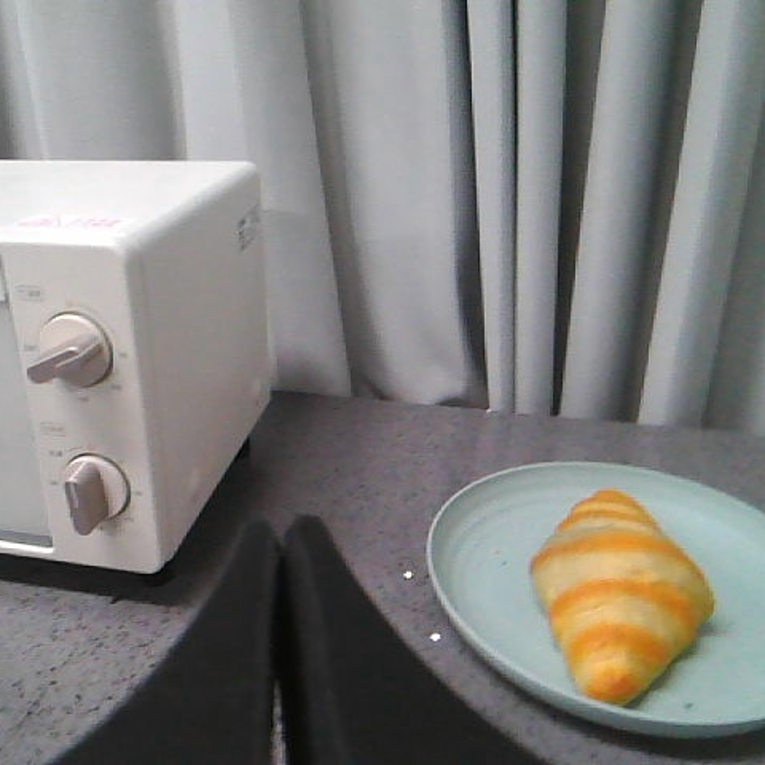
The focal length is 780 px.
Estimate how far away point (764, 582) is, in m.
0.423
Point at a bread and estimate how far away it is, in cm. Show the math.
Location: (627, 601)
Edge pixels: (558, 645), (671, 542)
Size in pixels = sqrt((671 - 558)^2 + (645 - 542)^2) = 153 px
Actual size ≈ 7.6 cm
Distance from the camera = focal length * actual size / size in pixels = 780 * 7.6 / 153 = 38.7 cm
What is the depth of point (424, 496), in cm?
53.0
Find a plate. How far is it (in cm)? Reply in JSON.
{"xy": [725, 686], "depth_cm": 36.7}
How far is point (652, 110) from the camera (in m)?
0.535
